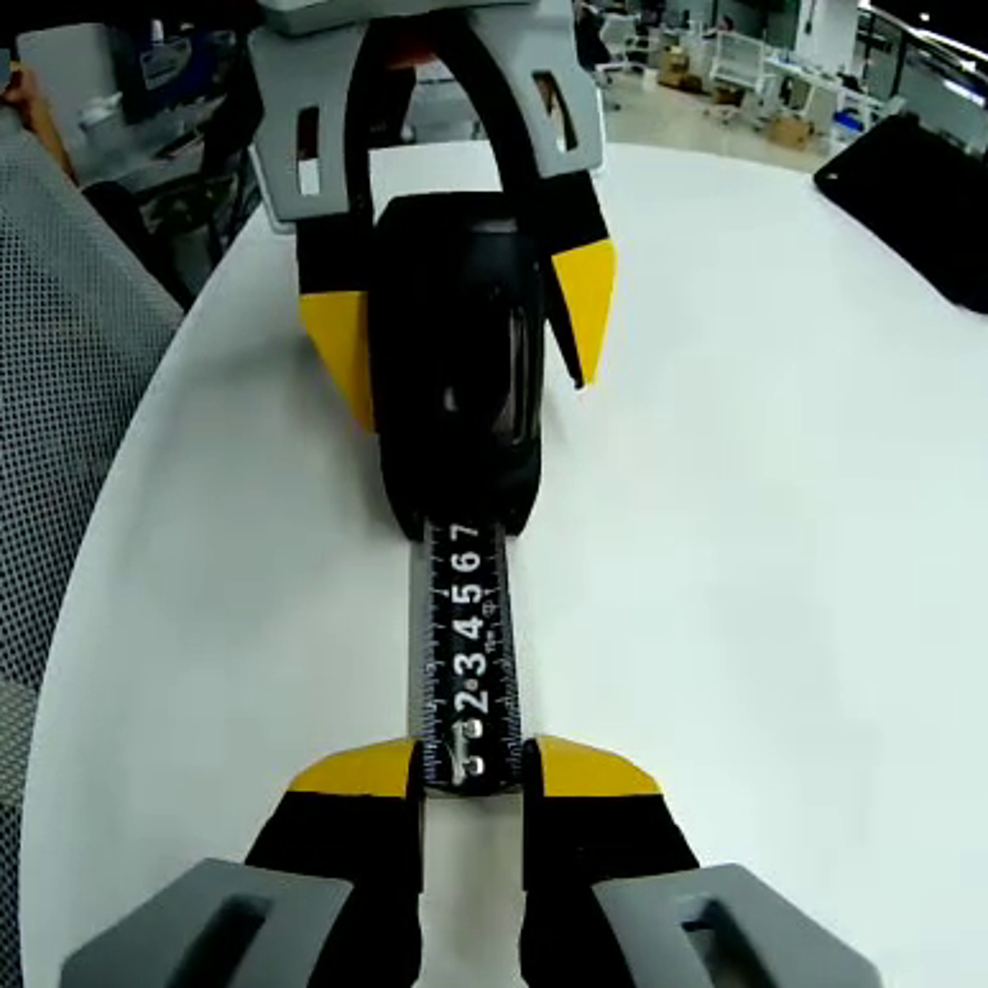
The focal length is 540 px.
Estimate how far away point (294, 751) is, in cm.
12.3
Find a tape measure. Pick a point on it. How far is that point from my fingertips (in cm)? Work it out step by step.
Where the fingertips would meet: pixel (491, 720), depth ≈ 12.5 cm
Tape measure: pixel (465, 693), depth ≈ 12.2 cm
Forward = object depth − fingertip depth = 12.2 − 12.5 = -0.3 cm
Right of the fingertips ≈ -0.6 cm
Down from the fingertips ≈ -0.9 cm
Distance = √(forward² + right² + down²) = √((-0.3)² + (-0.6)² + (-0.9)²) = 1.1 cm
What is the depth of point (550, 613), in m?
0.15
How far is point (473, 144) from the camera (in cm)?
45.3
